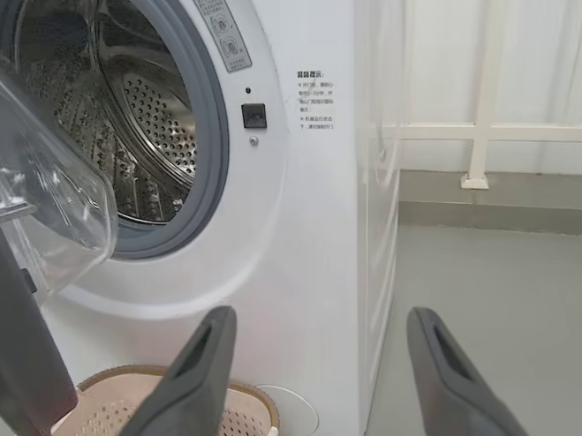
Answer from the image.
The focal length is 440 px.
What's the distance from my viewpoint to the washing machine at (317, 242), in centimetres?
It's 44.7 centimetres away.
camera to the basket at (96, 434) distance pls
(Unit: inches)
I'd estimate 23.1 inches.
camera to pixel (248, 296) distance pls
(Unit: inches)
Looks like 19.8 inches.
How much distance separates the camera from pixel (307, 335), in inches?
19.8 inches or so.
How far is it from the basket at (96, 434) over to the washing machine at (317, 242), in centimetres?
Just about 44.2 centimetres.
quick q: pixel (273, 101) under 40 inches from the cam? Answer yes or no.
yes
